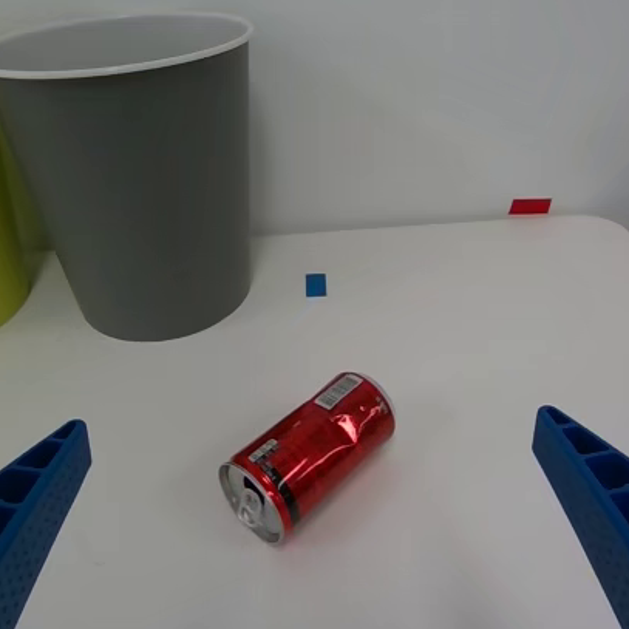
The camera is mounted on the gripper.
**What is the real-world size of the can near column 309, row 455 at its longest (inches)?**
I'd say 4 in.

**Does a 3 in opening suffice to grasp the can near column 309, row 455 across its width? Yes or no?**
Yes

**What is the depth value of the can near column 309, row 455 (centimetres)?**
Roughly 34 cm.

